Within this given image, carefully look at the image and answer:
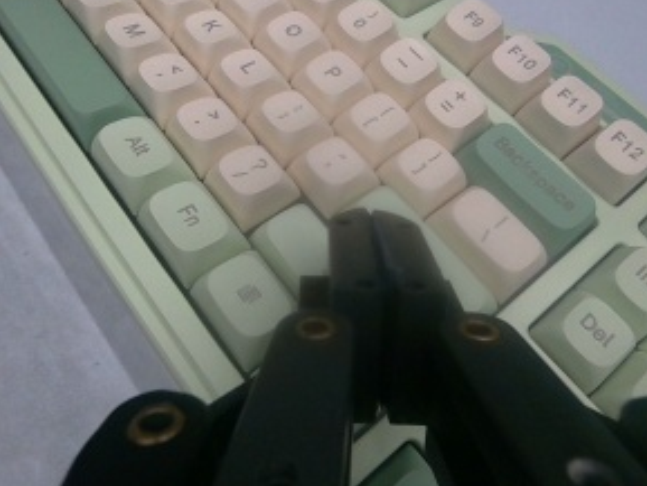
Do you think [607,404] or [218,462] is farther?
[607,404]

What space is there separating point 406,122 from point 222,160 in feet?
0.162

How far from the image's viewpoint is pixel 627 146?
127 mm

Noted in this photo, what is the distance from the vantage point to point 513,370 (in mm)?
63

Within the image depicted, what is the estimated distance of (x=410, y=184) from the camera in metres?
0.122

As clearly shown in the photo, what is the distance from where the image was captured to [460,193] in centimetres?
12.4

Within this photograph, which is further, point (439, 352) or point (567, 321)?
point (567, 321)

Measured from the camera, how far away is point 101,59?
0.132 m

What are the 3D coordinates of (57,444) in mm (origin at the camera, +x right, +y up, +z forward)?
(-61, -46, 111)

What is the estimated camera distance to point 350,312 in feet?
0.253

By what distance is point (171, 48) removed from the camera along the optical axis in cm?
13.6

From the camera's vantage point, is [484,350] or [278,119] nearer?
[484,350]

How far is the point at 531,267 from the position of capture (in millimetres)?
115

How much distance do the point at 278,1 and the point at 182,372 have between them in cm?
11.0

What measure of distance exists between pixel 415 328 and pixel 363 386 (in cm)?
1.3

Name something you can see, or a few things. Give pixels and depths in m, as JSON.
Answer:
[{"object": "Backspace key", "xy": [531, 178], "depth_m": 0.123}, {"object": "Fn key", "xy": [189, 213], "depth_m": 0.111}]

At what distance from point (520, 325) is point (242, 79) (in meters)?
0.094

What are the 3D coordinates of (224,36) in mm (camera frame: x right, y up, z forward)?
(-28, 58, 137)
